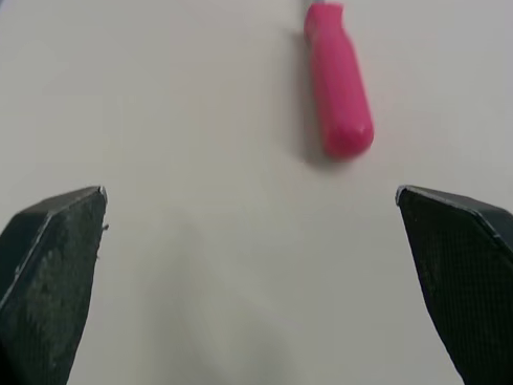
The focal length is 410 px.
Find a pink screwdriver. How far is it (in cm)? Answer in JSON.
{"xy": [344, 118], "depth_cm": 16.5}
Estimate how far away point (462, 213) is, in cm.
7.4
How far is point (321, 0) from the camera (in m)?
0.23
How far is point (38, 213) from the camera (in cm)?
7.1
